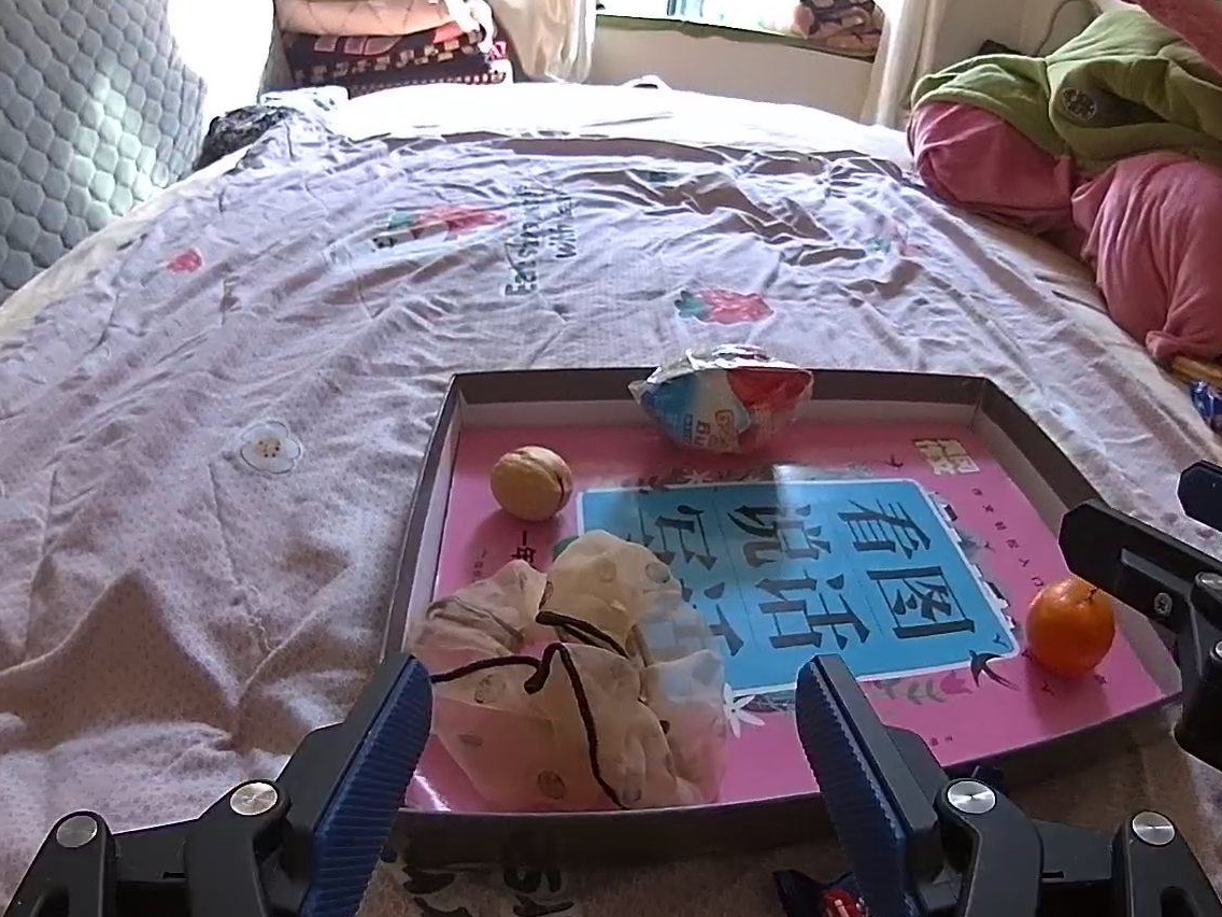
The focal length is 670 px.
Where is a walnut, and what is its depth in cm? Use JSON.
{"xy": [531, 481], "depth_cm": 26.2}
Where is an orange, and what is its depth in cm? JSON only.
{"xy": [1071, 624], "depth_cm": 20.1}
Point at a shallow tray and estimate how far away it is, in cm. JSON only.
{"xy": [430, 496], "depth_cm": 25.9}
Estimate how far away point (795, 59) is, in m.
2.35
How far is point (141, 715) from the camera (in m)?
0.19
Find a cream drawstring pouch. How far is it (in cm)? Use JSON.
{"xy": [567, 700], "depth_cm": 16.2}
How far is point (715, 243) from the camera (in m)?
0.55
